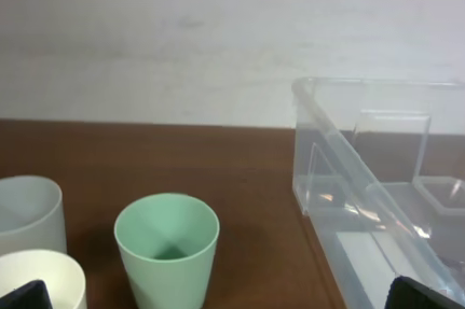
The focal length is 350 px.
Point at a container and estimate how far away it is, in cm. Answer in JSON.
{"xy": [432, 158], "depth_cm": 46.1}
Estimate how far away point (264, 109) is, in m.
0.615
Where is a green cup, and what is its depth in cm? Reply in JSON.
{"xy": [168, 223], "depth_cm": 30.2}
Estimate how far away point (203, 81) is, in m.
0.590
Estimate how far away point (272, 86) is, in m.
0.596
